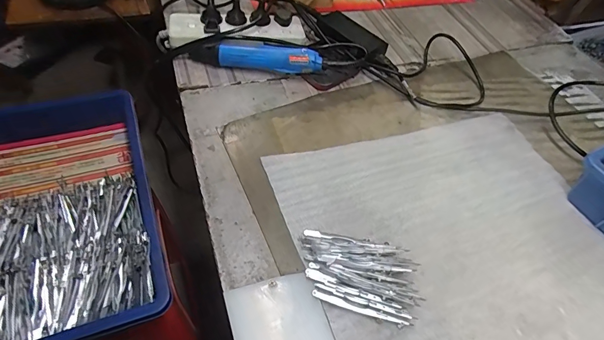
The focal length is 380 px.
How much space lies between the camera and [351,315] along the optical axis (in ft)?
1.294

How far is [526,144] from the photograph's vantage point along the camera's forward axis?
1.891 feet

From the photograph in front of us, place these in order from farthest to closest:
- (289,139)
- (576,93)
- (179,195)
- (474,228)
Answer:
(179,195) > (576,93) > (289,139) > (474,228)

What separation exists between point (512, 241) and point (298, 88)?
366mm

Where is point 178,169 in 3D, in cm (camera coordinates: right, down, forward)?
(-44.1, -0.3, 136.5)

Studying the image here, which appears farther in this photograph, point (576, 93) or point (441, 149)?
point (576, 93)

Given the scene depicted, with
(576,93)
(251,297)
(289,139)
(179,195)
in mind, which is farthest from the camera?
(179,195)

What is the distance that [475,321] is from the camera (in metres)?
0.406

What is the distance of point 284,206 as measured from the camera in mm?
467

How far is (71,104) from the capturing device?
68.4cm

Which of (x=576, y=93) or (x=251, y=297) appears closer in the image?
(x=251, y=297)

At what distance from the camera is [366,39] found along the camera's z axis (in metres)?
0.666

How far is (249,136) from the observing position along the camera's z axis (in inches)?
21.02

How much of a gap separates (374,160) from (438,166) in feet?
0.299

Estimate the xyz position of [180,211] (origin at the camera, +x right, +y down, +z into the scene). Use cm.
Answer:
(-38.6, 13.3, 120.7)

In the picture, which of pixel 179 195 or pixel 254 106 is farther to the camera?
pixel 179 195

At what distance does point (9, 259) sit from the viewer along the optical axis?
0.503 m

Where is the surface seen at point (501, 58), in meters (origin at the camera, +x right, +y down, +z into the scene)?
(0.368, -0.205, 0.703)

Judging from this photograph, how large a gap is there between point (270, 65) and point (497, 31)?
466mm

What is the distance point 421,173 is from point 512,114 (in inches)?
8.46

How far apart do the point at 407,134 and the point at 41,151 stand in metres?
0.606

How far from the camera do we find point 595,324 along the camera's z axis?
41.6 cm

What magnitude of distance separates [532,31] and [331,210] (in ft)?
1.979
